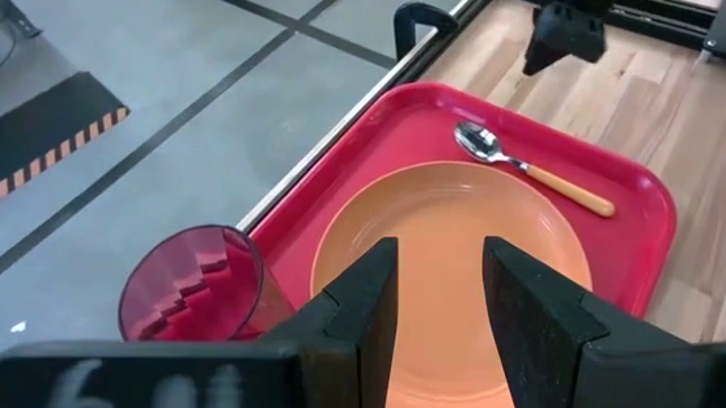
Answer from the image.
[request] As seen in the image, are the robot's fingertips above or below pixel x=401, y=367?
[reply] In the image, the robot's fingertips are above pixel x=401, y=367.
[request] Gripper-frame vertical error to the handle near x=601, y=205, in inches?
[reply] 4 inches down.
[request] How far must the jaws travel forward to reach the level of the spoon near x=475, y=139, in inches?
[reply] 15 inches.
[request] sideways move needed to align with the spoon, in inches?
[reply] 3 inches right.
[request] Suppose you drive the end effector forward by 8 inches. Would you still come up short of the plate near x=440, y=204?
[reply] Yes.
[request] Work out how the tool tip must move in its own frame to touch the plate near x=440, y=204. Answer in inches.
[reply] 1 inch right, 5 inches down, 13 inches forward.
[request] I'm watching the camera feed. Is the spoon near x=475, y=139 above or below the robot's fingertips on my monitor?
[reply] The spoon near x=475, y=139 appears above the robot's fingertips in the picture.
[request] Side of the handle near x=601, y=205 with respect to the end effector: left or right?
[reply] Right.
